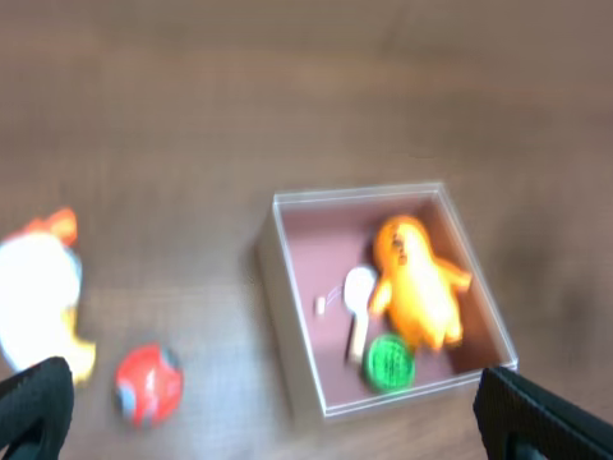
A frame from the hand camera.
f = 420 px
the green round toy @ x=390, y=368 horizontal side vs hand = right
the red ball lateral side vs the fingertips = left
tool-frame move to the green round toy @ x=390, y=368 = right by 4.4 inches, then down by 9.1 inches, then forward by 9.4 inches
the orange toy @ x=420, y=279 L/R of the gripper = right
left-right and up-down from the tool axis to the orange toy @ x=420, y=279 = right by 5.8 inches, then down by 6.2 inches
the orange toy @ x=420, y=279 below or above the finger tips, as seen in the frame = above
